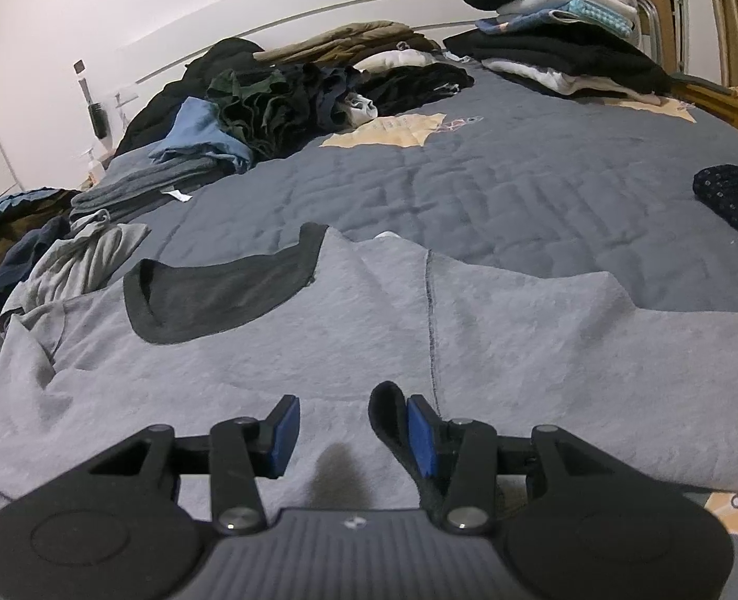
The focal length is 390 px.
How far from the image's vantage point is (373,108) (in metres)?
0.70

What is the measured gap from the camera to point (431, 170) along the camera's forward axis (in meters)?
0.44

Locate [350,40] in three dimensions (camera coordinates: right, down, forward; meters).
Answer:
(-0.052, -0.887, 1.108)

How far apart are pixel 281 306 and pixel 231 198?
1.017 ft

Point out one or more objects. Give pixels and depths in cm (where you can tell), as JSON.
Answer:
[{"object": "dark collar", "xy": [216, 295], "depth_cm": 31.3}, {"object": "blue-grey quilt", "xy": [515, 180], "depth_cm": 37.6}, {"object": "grey sweatshirt", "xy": [358, 337], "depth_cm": 23.9}, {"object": "dark patterned garment", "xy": [735, 206]}]

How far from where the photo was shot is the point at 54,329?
0.33 metres

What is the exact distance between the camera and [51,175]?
5.280 feet

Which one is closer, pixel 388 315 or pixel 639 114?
pixel 388 315

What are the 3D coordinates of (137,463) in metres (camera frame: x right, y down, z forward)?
(-0.051, 0.036, 0.070)

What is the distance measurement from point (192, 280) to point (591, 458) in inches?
14.04

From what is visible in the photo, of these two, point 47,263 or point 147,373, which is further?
point 47,263

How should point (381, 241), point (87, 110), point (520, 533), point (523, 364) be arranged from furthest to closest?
1. point (87, 110)
2. point (381, 241)
3. point (523, 364)
4. point (520, 533)

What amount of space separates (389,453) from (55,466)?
0.25 metres

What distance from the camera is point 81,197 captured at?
0.57 meters

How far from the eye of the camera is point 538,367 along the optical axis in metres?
0.19

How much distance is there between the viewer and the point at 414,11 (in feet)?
4.08

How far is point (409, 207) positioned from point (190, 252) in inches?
9.84

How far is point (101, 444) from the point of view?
20.8 centimetres
